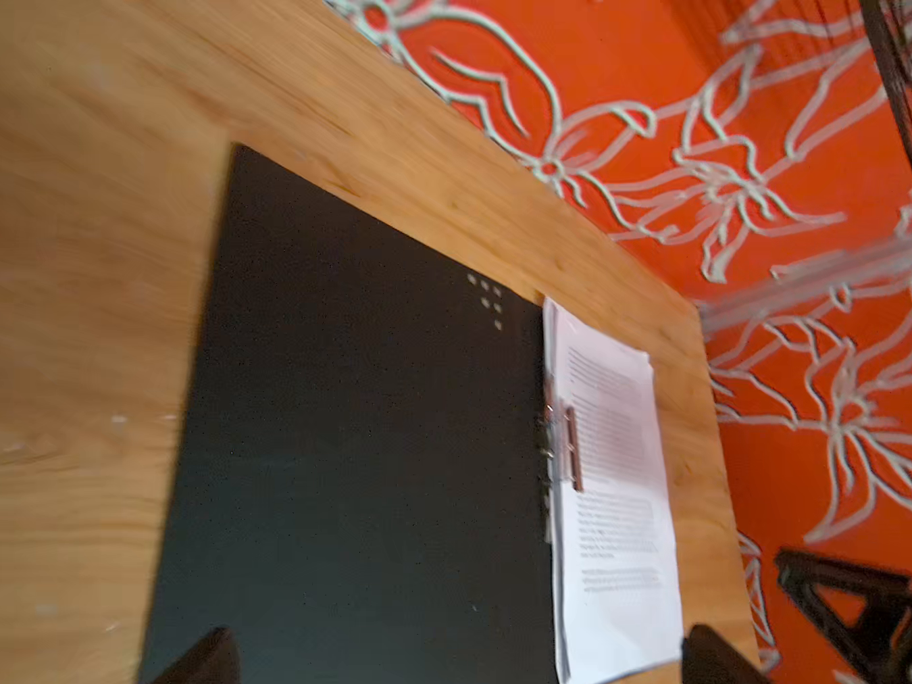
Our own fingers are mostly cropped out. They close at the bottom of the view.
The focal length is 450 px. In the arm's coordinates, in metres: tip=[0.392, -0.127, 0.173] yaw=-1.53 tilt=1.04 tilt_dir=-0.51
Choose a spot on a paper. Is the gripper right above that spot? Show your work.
Paper: pixel (619, 629)
Going straight down, the gripper lands at: (217, 612)
Gap right in the picture ≈ 0.336 m
Gap up in the picture ≈ -0.029 m
Picture right, in the arm's axes = (cos(yaw), sin(yaw)) = (cos(-1.53), sin(-1.53)) = (0.041, -0.999)
Picture up, in the arm's axes = (-sin(yaw), cos(yaw)) = (0.999, 0.041)
Move = gap right × picture right + gap up × picture up = 0.336 × (0.041, -0.999) + (-0.029) × (0.999, 0.041) = (-0.015, -0.337) m
Goal = tip + move = (0.392, -0.127) + (-0.015, -0.337) = (0.377, -0.464) m
Distance to move = √((-0.015)² + (-0.337)²) = 0.337 m
Lined up (within 0.02 m)? 0.337 ≥ 0.02, so no
